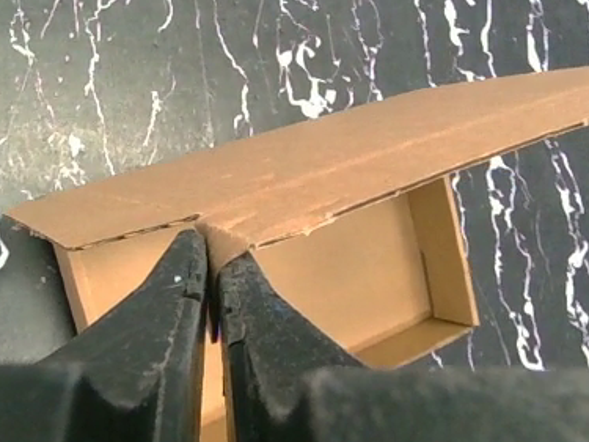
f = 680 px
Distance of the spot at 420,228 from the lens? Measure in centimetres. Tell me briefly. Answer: Approximately 36.2 centimeters.
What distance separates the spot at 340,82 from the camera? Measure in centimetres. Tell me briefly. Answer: The spot at 340,82 sits about 38.2 centimeters away.
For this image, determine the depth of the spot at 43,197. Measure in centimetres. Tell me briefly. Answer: Around 28.9 centimeters.
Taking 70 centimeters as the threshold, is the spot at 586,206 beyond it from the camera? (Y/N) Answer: N
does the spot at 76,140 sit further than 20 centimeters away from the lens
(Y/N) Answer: Y
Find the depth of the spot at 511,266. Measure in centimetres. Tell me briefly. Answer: 44.7 centimeters or so.
